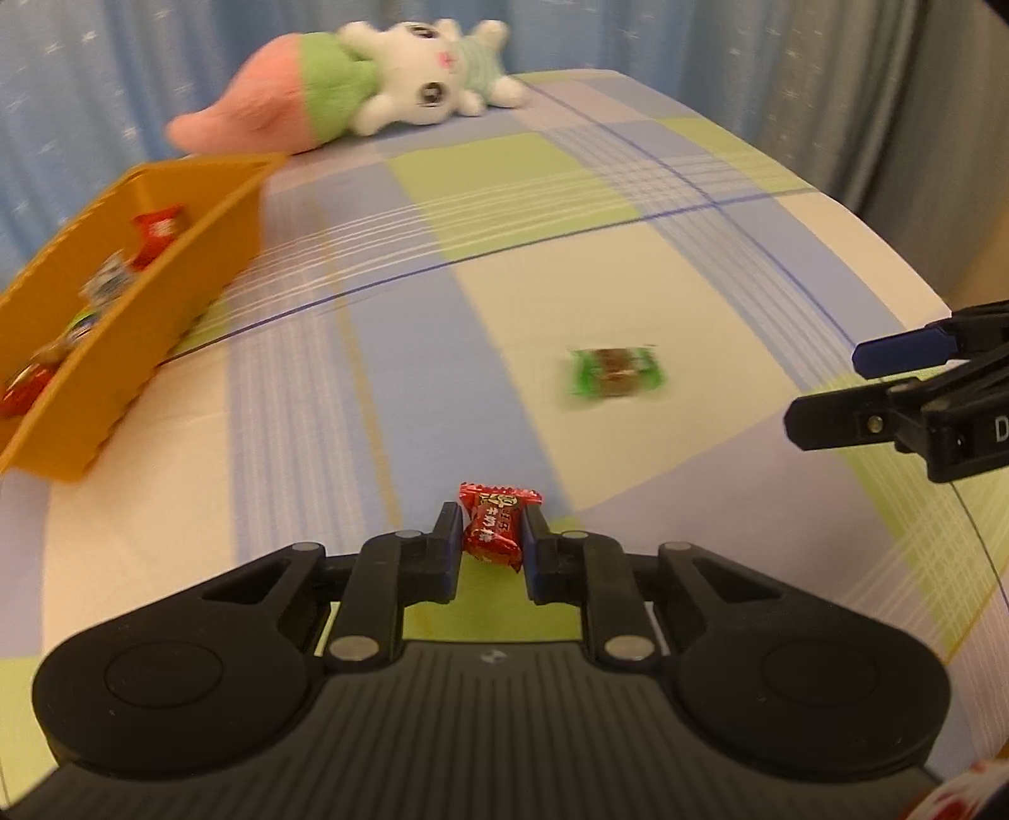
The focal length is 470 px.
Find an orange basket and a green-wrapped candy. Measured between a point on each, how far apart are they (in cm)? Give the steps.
Orange basket: at (152, 328), depth ≈ 21.6 cm
Green-wrapped candy: at (615, 373), depth ≈ 21.2 cm
Difference across the image ≈ 25.4 cm
Depth difference = 21.6 - 21.2 = 0.4 cm
Total distance = √(difference across the image² + depth difference²) = √(25.4² + 0.4²) = 25.4 cm
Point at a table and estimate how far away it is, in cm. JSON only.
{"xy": [631, 265], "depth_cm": 27.8}
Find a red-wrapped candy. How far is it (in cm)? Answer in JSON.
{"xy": [495, 524], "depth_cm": 15.3}
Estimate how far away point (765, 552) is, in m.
0.17
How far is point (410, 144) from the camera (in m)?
0.40
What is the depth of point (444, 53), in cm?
37.2
